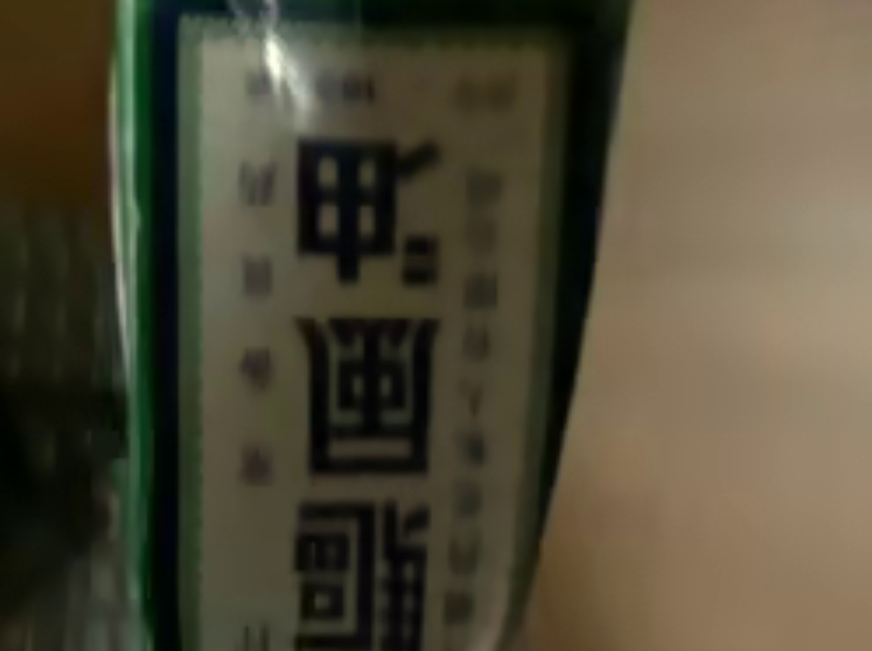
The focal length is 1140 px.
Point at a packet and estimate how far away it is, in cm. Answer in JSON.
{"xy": [365, 75], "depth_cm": 5.8}
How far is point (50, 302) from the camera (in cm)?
59.9
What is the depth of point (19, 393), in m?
0.450
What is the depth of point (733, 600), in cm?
37.9
